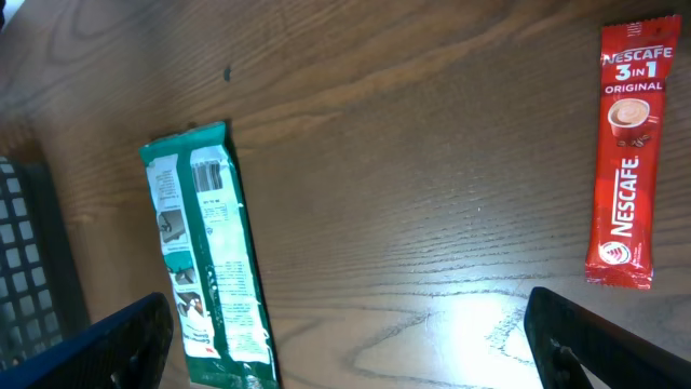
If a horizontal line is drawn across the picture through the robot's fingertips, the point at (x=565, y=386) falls below it.
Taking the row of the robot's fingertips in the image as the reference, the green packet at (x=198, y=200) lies above it.
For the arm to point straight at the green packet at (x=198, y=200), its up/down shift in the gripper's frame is 9.4 centimeters down.
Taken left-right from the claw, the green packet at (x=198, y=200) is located 15.8 centimeters to the left.
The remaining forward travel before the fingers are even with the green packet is 26.9 centimeters.
